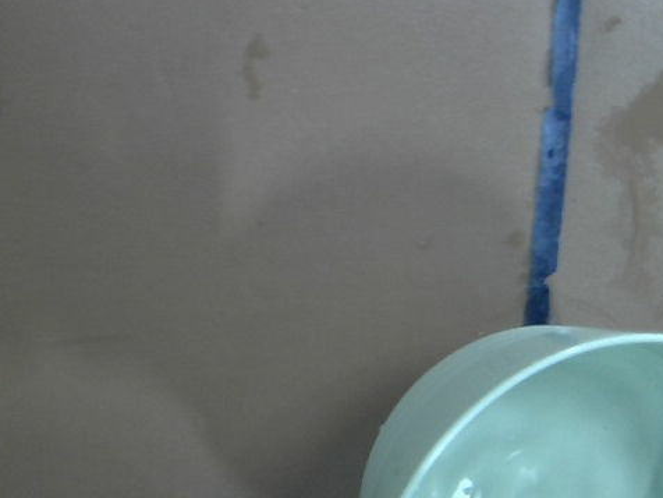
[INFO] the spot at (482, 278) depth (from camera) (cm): 20.5
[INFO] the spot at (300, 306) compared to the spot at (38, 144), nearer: spot at (38, 144)
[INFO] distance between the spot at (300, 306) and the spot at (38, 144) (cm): 8.4
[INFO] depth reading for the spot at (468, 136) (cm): 19.4
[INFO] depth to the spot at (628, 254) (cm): 21.6
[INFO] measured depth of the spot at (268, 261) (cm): 18.8
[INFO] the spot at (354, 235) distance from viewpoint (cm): 19.2
